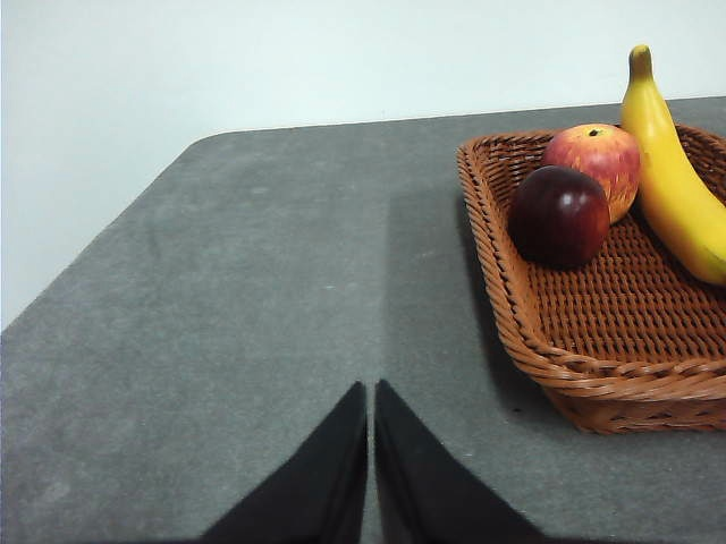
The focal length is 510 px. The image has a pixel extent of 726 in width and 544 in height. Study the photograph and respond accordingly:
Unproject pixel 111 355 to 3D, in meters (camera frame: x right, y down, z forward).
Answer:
(-0.167, 0.053, 0.332)

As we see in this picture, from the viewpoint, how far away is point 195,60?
67.1cm

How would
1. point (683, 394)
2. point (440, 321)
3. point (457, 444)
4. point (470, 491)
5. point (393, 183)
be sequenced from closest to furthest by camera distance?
point (470, 491), point (683, 394), point (457, 444), point (440, 321), point (393, 183)

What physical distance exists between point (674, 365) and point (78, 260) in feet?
1.457

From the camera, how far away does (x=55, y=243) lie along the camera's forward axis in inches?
32.01

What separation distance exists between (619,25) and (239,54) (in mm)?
475

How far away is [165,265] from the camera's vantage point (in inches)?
16.69

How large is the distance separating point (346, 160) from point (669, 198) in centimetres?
35.1

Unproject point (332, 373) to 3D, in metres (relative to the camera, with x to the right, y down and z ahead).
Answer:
(-0.023, 0.059, 0.301)

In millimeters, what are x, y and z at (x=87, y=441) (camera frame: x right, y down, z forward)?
(-150, 89, 274)

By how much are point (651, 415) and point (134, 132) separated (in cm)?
71.7

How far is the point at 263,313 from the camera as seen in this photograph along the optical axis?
357 millimetres

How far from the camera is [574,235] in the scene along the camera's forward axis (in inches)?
12.78

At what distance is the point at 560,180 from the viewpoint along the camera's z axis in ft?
1.076

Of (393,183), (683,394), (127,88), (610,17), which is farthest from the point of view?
(127,88)

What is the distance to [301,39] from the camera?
0.653 m

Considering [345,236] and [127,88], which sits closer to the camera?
[345,236]

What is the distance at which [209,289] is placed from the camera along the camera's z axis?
1.274 ft

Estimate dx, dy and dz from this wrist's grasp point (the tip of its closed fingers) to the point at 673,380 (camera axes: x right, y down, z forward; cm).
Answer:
(11.5, 1.2, 7.7)

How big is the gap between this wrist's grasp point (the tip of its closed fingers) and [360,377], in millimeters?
176

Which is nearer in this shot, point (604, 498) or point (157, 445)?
point (604, 498)

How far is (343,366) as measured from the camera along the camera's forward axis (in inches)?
12.01

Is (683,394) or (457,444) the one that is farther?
(457,444)

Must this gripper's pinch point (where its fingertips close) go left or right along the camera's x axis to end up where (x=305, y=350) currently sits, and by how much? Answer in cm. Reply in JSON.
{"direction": "left", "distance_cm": 4.2}

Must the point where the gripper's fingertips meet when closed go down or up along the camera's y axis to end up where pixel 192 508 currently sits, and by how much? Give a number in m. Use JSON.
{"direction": "down", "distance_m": 0.078}

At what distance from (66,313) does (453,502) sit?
15.11 inches

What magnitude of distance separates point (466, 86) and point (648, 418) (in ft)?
1.774
